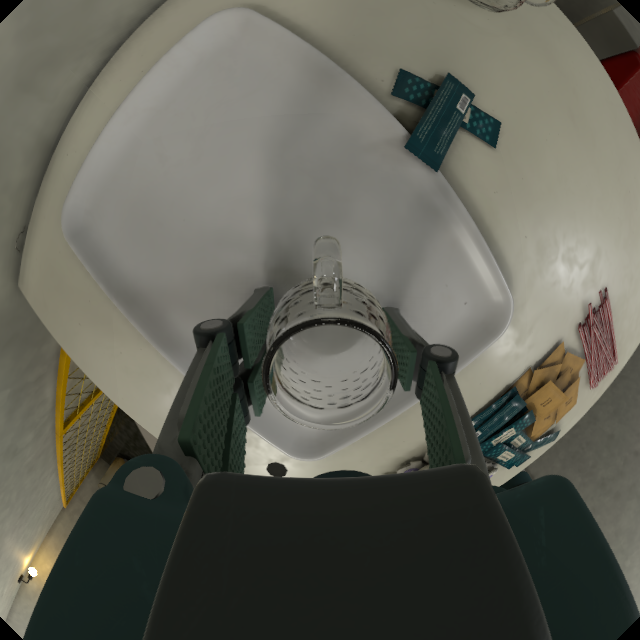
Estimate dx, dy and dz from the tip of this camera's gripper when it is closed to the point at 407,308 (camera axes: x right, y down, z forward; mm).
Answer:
(63, -21, 25)

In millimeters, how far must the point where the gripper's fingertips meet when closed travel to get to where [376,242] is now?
76

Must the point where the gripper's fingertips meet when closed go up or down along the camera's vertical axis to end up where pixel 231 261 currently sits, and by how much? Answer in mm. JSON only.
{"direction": "up", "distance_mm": 56}

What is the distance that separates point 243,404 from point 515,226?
248 mm

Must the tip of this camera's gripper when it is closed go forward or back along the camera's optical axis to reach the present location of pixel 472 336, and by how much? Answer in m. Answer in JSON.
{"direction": "forward", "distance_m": 0.028}

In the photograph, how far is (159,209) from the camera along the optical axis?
6.74 inches

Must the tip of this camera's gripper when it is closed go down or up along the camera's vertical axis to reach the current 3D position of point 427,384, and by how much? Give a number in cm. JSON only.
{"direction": "down", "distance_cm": 1.8}

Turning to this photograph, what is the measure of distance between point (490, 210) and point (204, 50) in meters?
0.270

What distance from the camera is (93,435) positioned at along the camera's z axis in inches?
45.60

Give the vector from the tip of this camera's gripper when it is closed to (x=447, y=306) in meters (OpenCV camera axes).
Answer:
(0.099, -0.023, 0.024)

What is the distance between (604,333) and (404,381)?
344 mm

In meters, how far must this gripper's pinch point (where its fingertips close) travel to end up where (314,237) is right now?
0.071

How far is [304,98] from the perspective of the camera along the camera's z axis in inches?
5.55

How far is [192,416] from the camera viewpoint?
62mm

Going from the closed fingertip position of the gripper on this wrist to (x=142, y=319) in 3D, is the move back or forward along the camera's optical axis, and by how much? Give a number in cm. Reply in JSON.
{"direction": "forward", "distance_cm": 2.2}

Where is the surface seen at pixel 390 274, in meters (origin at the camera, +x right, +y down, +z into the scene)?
(0.053, -0.034, 0.191)

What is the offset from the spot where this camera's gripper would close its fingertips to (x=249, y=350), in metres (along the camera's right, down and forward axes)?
(-0.042, 0.004, -0.046)

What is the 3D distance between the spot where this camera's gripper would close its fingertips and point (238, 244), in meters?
0.095

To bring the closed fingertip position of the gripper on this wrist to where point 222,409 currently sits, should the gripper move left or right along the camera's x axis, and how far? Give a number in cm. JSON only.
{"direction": "left", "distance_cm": 4.2}

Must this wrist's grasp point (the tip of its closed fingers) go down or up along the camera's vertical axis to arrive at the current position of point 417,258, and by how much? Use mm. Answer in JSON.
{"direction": "up", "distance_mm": 58}
